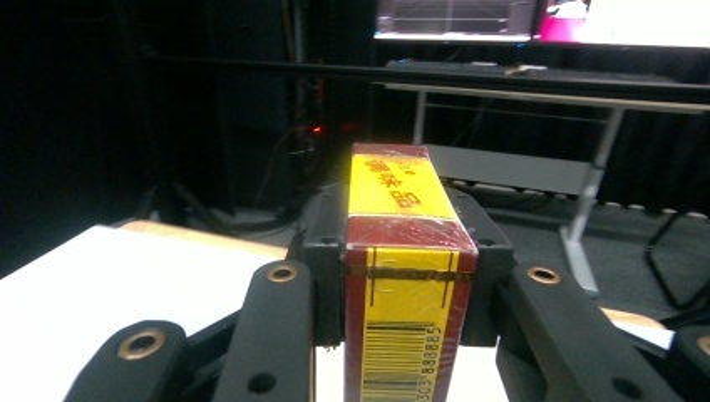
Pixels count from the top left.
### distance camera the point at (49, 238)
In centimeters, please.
116.4

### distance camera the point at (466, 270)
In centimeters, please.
7.3

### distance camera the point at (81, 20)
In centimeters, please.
113.8

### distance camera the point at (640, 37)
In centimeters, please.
127.7

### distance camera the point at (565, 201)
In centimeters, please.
212.3

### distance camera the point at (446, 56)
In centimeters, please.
151.8

